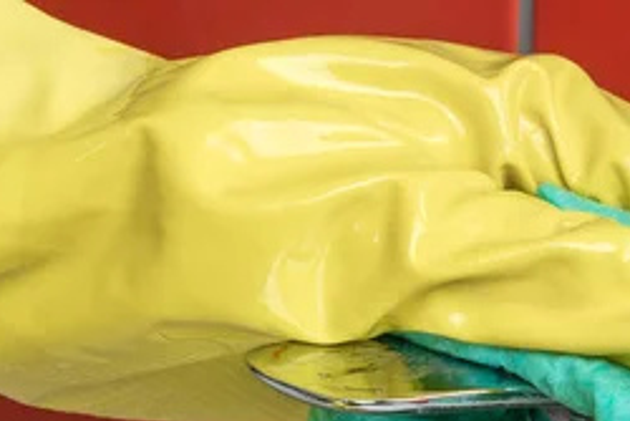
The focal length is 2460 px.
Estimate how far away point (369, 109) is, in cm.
53.0
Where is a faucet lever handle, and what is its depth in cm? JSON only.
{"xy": [389, 379], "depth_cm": 50.6}
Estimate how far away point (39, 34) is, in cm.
55.9
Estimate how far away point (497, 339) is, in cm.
51.1
